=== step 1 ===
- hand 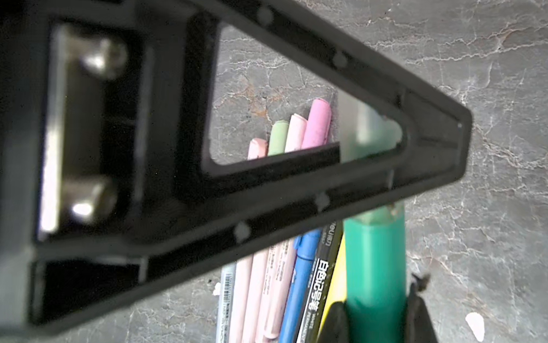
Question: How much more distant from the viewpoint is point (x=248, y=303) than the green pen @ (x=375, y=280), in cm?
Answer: 17.9 centimeters

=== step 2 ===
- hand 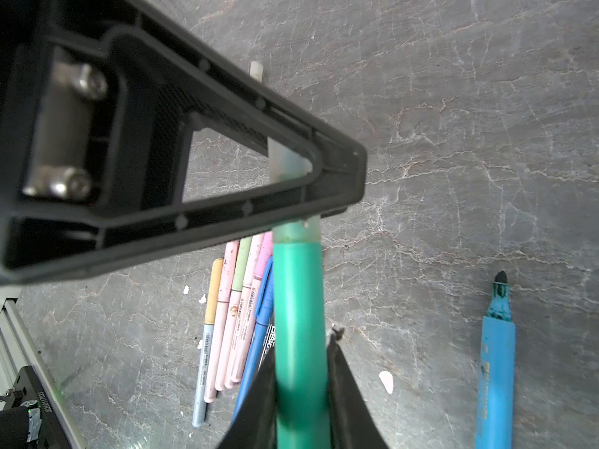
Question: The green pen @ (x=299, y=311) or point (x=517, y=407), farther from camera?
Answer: Point (x=517, y=407)

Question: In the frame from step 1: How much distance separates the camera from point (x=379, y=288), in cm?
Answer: 8.6 centimeters

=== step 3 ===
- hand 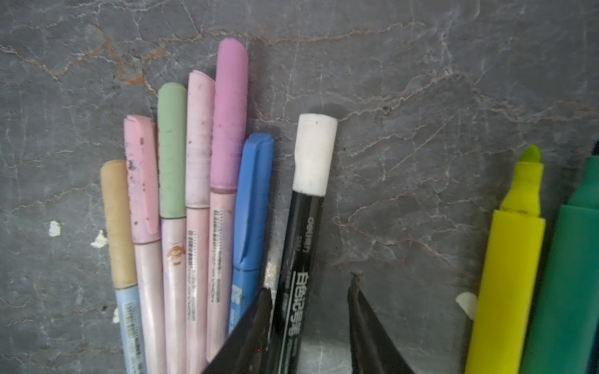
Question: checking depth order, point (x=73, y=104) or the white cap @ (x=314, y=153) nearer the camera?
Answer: The white cap @ (x=314, y=153)

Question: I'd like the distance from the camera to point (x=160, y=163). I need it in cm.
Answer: 9.8 centimeters

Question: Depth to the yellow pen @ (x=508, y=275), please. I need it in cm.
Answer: 8.2 centimeters

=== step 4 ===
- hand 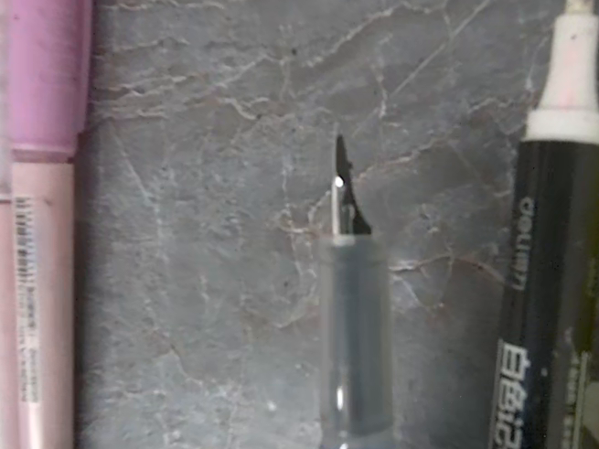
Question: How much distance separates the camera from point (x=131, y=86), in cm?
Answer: 14.2 centimeters

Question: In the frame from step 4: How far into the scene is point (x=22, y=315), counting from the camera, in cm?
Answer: 13.7 centimeters

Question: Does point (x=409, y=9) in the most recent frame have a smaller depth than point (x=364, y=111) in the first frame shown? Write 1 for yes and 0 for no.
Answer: 0

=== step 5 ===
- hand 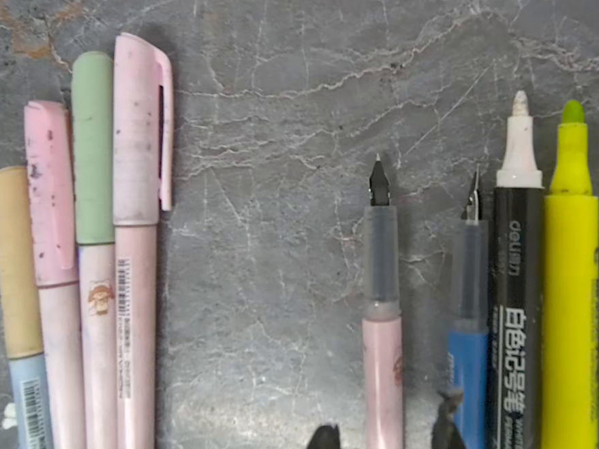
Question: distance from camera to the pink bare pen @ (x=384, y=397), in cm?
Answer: 13.6 centimeters

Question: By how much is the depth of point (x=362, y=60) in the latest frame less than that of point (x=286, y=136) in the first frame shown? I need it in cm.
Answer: 11.1 centimeters

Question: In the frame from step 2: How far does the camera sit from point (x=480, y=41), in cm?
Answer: 19.4 centimeters

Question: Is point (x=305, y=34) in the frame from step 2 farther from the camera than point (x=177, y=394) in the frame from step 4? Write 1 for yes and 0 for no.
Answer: 1

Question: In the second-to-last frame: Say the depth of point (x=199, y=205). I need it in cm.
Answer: 13.5 centimeters

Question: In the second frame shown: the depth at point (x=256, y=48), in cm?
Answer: 33.3 centimeters

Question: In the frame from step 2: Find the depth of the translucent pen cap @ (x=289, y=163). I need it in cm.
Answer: 7.2 centimeters

